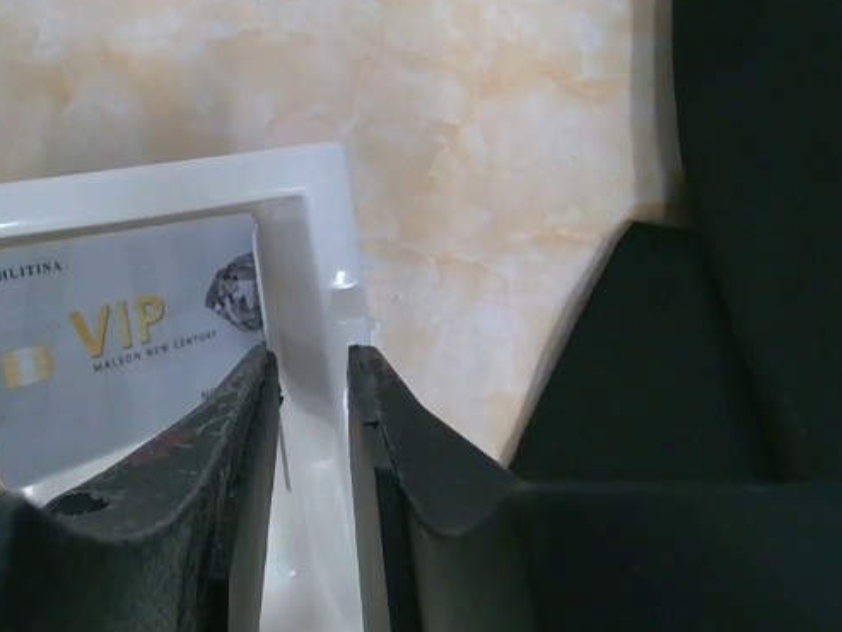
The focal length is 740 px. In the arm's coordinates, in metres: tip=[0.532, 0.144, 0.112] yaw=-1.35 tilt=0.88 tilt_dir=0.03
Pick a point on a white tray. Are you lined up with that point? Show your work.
White tray: pixel (286, 183)
Going straight down, the gripper lands at: (255, 317)
Error right in the image ≈ -0.004 m
Error up in the image ≈ 0.036 m
Image right, in the arm's axes = (cos(yaw), sin(yaw)) = (cos(-1.35), sin(-1.35)) = (0.219, -0.976)
Image up, in the arm's axes = (-sin(yaw), cos(yaw)) = (0.976, 0.219)
Move = error right · image right + error up · image up = -0.004 · (0.219, -0.976) + 0.036 · (0.976, 0.219) = (0.034, 0.012) m
Target = tip + move = (0.532, 0.144) + (0.034, 0.012) = (0.566, 0.156) m
Distance to move = √(0.034² + 0.012²) = 0.036 m
Lined up (within 0.02 m)? 0.036 ≥ 0.02, so no
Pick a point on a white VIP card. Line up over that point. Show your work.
White VIP card: pixel (113, 315)
Going straight down, the gripper lands at: (255, 317)
Error right in the image ≈ -0.041 m
Error up in the image ≈ 0.006 m
Image right, in the arm's axes = (cos(yaw), sin(yaw)) = (cos(-1.35), sin(-1.35)) = (0.219, -0.976)
Image up, in the arm's axes = (-sin(yaw), cos(yaw)) = (0.976, 0.219)
Move = error right · image right + error up · image up = -0.041 · (0.219, -0.976) + 0.006 · (0.976, 0.219) = (-0.003, 0.041) m
Target = tip + move = (0.532, 0.144) + (-0.003, 0.041) = (0.529, 0.185) m
Distance to move = √((-0.003)² + 0.041²) = 0.041 m
Lined up to begin with (within 0.02 m)? 0.041 ≥ 0.02, so no
